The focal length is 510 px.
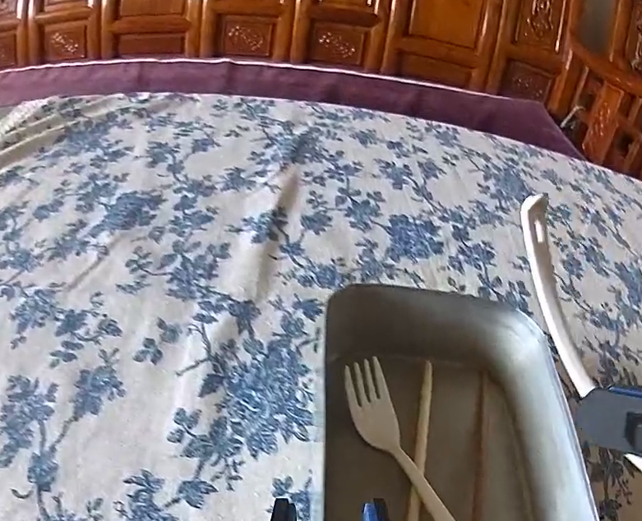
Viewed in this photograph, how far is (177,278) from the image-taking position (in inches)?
13.11

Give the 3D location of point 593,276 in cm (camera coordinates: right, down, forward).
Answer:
(24.6, 0.3, 41.4)

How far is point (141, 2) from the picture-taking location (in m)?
1.112

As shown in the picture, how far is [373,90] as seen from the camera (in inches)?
40.96

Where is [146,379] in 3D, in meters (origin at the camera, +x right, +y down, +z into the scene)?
(-0.097, 0.063, 0.264)

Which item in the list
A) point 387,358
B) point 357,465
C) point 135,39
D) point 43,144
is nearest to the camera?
point 357,465

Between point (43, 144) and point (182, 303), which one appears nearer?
point (182, 303)

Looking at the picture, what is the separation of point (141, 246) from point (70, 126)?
0.266 meters

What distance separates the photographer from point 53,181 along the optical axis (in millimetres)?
427

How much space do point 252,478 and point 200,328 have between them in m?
0.106

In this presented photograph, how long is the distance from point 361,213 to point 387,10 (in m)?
0.921

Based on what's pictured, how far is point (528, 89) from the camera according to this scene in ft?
3.906

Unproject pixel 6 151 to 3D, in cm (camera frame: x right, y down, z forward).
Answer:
(-33.2, -13.8, 46.5)

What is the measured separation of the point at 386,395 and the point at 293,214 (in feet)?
0.637

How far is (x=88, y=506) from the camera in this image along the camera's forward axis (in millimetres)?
200

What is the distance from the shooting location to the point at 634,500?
23.5 centimetres

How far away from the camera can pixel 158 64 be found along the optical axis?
3.548ft

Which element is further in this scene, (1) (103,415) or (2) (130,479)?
(1) (103,415)

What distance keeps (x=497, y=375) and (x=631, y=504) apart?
117 mm

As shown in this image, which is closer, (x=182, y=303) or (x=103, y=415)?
(x=103, y=415)

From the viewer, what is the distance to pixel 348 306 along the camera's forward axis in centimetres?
26.2

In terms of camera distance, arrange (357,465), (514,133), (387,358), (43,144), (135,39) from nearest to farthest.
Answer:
(357,465) < (387,358) < (43,144) < (514,133) < (135,39)

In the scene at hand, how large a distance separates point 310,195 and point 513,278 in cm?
18.2
